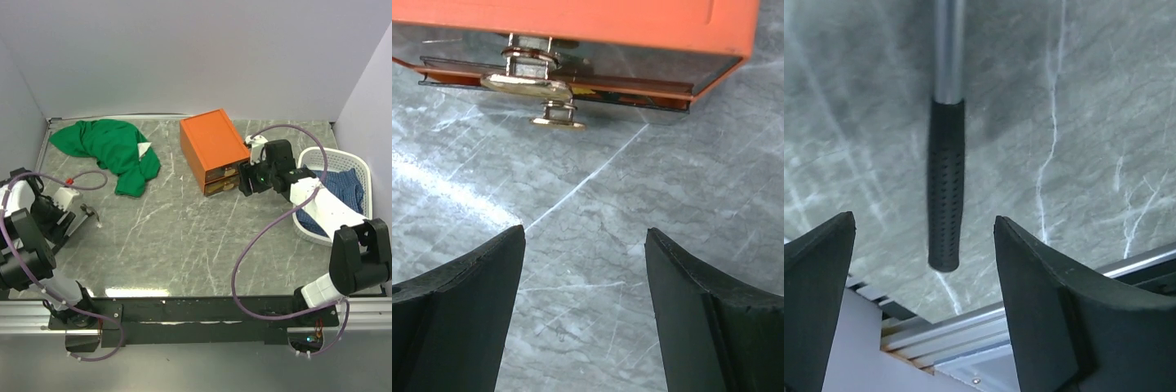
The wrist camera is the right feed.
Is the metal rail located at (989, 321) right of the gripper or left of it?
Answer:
right
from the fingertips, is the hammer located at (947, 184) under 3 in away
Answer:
Yes.
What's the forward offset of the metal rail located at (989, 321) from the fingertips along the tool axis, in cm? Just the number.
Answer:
2.0
